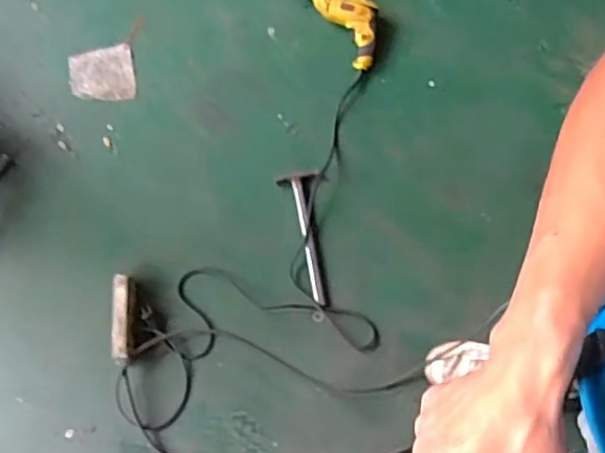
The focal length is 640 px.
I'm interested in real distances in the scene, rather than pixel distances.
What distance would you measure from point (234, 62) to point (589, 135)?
1.368 metres

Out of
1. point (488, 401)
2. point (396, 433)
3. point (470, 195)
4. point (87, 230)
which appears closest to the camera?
point (488, 401)

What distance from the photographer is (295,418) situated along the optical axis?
1.344 m

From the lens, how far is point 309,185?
4.955 ft

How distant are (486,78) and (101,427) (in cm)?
119.2

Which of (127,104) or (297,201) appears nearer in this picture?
(297,201)

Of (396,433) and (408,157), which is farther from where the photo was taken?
(408,157)

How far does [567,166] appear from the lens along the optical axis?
38.3 cm

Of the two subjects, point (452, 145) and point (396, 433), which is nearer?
point (396, 433)

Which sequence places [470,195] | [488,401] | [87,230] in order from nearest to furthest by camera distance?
[488,401] → [470,195] → [87,230]

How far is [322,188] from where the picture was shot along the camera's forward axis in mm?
1500

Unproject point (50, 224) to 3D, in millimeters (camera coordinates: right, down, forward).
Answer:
(-605, -9, 1621)

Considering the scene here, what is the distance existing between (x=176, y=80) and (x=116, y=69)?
18.4cm

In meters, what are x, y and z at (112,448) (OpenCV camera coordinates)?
(-0.382, 0.450, 1.376)

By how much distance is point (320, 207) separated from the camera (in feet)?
4.896

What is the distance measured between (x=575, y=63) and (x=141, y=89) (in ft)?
3.609

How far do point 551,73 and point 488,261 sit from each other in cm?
50.8

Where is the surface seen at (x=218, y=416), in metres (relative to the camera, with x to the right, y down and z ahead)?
(-0.168, 0.389, 1.365)

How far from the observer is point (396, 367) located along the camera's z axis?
133.0 cm

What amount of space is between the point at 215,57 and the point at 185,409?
0.856 metres

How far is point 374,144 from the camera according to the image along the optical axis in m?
1.512

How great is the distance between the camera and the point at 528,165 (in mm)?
1451

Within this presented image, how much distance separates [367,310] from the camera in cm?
138.2
